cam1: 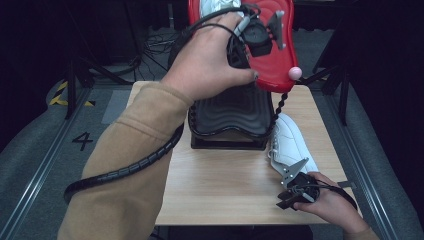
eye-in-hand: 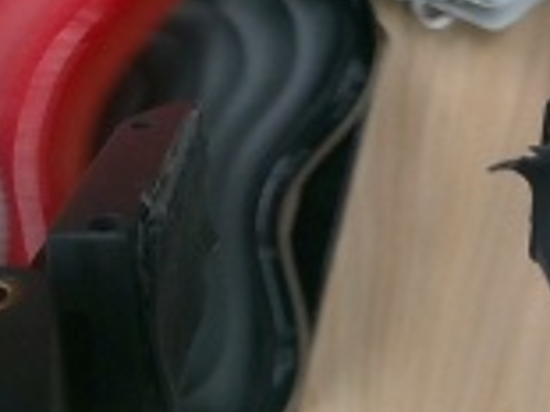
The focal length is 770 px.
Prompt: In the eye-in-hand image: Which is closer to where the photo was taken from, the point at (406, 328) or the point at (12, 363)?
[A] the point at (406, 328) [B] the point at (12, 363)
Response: [B] the point at (12, 363)

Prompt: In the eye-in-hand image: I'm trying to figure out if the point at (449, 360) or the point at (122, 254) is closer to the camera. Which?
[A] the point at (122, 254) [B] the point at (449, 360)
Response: [A] the point at (122, 254)

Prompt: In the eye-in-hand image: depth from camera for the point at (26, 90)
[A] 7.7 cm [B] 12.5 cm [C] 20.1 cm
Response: [C] 20.1 cm

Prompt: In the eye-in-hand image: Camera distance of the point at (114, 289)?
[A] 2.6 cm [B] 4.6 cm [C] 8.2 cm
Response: [C] 8.2 cm

